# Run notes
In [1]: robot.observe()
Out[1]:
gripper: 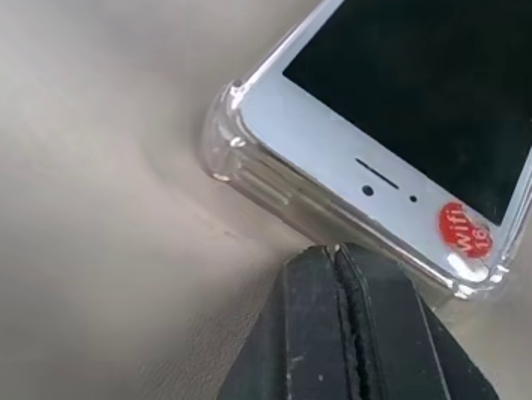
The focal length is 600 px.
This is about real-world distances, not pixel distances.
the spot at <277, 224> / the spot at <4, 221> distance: 5 cm.
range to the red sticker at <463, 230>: 11 cm.
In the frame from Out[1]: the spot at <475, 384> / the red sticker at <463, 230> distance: 5 cm.
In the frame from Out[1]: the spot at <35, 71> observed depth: 11 cm.
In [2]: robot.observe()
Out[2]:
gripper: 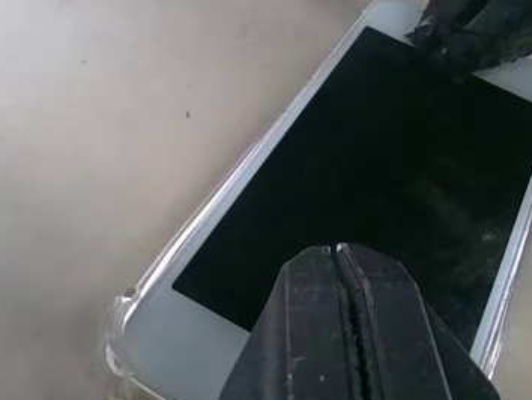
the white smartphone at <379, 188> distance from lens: 13 cm.
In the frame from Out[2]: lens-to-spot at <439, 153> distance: 13 cm.
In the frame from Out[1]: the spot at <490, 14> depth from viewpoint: 14 cm.
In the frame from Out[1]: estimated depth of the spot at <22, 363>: 8 cm.
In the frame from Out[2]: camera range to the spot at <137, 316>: 9 cm.
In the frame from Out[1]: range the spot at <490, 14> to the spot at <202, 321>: 10 cm.
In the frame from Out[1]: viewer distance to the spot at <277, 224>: 11 cm.
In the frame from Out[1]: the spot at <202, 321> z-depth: 9 cm.
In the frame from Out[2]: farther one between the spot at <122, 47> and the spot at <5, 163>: The spot at <122, 47>.
